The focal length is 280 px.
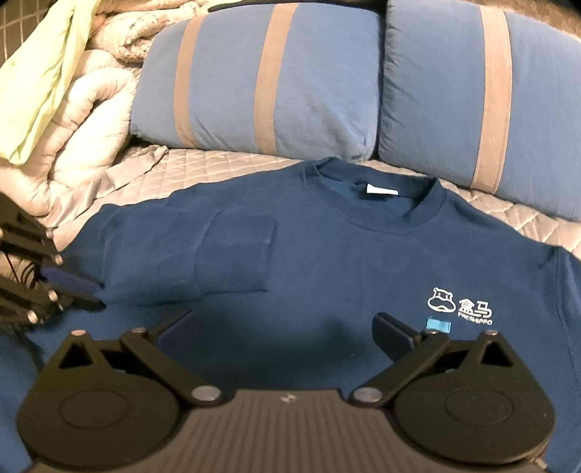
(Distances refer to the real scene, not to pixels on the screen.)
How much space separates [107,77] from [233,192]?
1.702 feet

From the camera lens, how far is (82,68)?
1.512 ft

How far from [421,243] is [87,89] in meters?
0.737

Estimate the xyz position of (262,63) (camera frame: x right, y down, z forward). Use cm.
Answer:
(-5.0, -32.1, 43.9)

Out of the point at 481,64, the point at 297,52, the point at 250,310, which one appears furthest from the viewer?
the point at 297,52

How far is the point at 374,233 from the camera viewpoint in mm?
280

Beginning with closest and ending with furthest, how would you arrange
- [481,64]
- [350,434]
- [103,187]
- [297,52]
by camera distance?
[350,434] < [481,64] < [297,52] < [103,187]

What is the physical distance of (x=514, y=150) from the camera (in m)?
0.294

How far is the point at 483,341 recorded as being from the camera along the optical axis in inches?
2.76

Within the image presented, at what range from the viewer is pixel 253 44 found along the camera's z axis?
43.4 centimetres

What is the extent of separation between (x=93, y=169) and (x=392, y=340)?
0.697 m

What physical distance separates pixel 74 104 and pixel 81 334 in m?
0.667

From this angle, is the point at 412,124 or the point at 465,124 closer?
the point at 465,124

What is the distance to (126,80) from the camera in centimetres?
54.4

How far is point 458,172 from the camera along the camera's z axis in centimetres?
36.6

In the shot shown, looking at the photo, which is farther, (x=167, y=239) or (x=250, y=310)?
(x=167, y=239)

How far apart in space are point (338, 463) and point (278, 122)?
0.500 meters

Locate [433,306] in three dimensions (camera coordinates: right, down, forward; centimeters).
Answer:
(11.9, 5.7, 20.3)

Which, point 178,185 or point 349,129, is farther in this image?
point 178,185

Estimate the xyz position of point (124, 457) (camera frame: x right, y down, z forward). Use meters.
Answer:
(-0.030, 0.039, 0.031)

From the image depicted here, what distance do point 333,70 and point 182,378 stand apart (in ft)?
1.563

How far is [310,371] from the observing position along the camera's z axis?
16.6 centimetres

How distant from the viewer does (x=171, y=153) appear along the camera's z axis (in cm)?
61.7
